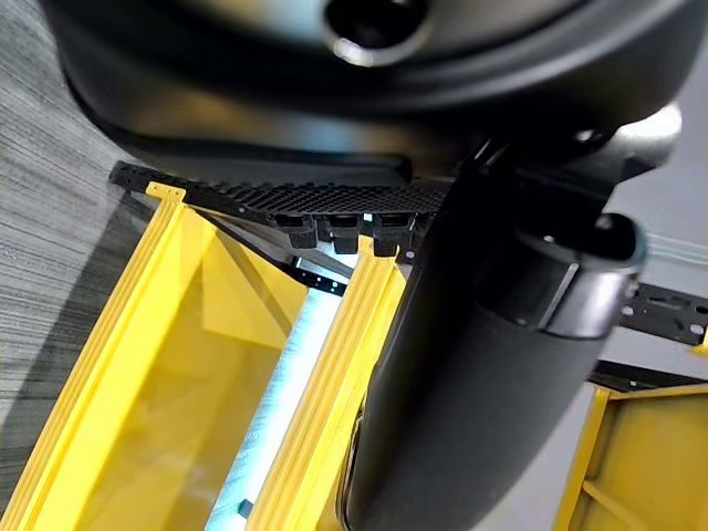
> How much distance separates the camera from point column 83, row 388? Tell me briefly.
Roughly 497 mm from the viewpoint.
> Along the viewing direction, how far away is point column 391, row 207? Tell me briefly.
Around 85 mm.
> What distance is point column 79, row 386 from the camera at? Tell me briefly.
Estimated at 500 mm.
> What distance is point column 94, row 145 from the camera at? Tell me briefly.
625 mm or so.
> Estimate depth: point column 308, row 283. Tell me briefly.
Estimated at 969 mm.
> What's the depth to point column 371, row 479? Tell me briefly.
Around 84 mm.
